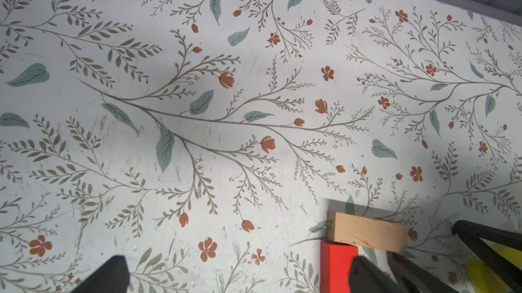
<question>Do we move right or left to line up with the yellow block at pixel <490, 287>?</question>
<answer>Looks like right.</answer>
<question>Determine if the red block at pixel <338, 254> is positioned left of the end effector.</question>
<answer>nope</answer>
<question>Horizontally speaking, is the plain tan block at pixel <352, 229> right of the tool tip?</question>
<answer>yep</answer>
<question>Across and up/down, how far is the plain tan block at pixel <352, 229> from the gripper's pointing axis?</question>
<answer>It's 105mm right and 82mm down.</answer>
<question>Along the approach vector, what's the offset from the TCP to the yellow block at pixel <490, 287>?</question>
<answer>Roughly 77mm ahead of the tips.</answer>
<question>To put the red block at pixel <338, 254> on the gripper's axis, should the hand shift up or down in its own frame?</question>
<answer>It's down in the gripper's frame.</answer>
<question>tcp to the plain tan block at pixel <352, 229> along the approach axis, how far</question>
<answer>Around 92mm forward.</answer>
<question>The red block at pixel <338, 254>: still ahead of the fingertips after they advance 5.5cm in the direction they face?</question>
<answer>yep</answer>
